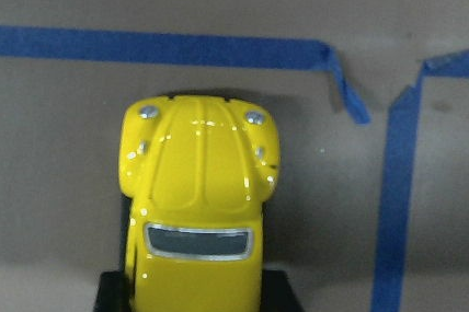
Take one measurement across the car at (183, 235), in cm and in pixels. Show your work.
Real size: about 3.8 cm
Endpoints: (127, 235), (263, 235)
Apparent size = 263 - 127 = 136 px
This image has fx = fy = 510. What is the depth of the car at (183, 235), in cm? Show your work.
Distance from the camera = focal length * real size / apparent size = 510 * 3.8 / 136 = 14.2 cm
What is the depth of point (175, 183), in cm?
14.1
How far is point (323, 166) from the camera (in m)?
0.17
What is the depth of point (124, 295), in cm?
14.6
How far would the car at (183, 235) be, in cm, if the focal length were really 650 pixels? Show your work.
Distance from the camera = focal length * real size / apparent size = 650 * 3.8 / 136 = 18.2 cm
